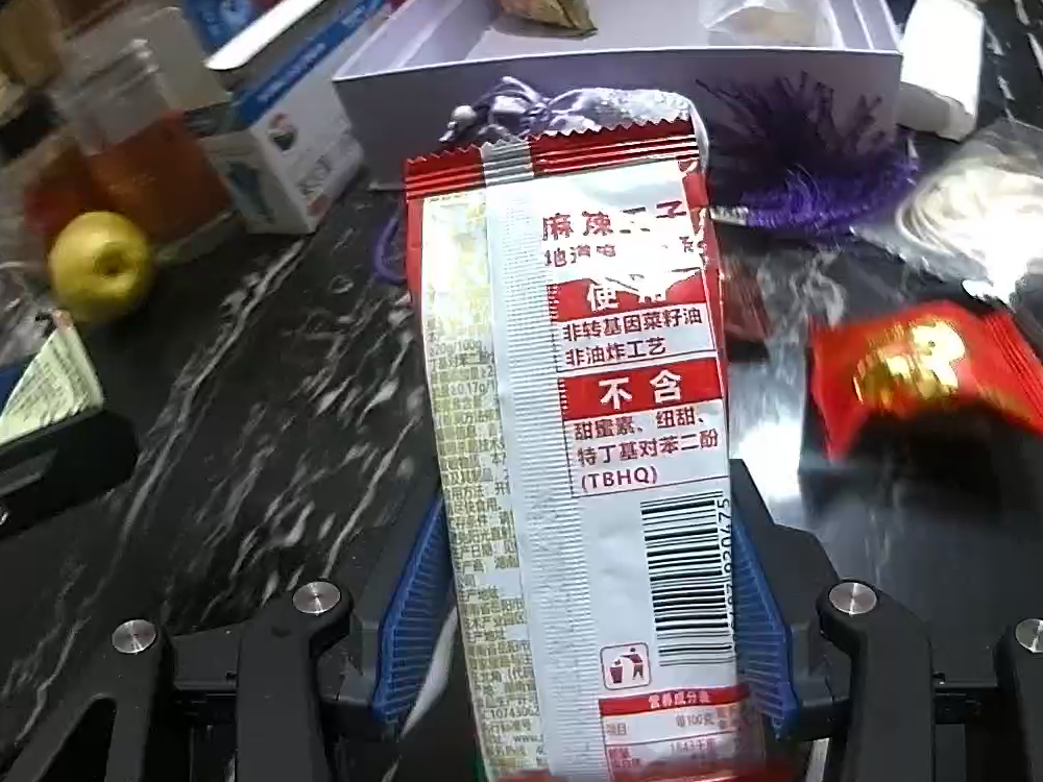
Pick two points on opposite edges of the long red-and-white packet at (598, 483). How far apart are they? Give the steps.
Physical size ≈ 4.6 cm
Endpoints: (446, 503), (727, 468)
Apparent size = √((727 − 446)² + (503 − 468)²) = 283 px
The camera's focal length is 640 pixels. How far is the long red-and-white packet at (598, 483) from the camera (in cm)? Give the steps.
Distance from the camera = focal length × physical size / apparent size = 640 × 4.6 / 283 = 10.4 cm
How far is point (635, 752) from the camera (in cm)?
9.0
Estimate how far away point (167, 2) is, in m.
0.23
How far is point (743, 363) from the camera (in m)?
0.19
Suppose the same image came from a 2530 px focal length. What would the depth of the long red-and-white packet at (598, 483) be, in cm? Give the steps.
Distance from the camera = focal length × physical size / apparent size = 2530 × 4.6 / 283 = 41.1 cm
